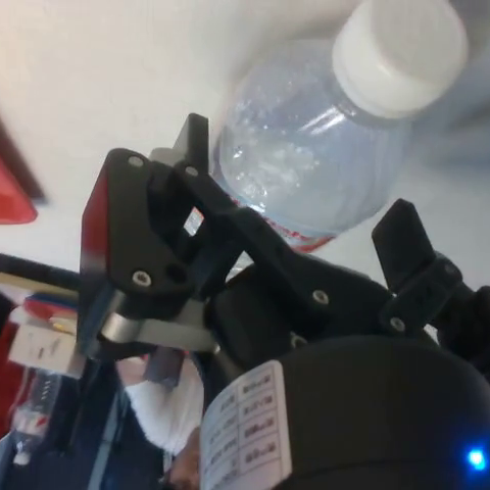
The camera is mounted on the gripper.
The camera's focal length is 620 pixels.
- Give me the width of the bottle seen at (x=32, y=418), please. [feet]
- roughly 0.3 feet
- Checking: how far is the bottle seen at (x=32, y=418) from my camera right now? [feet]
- roughly 5.0 feet
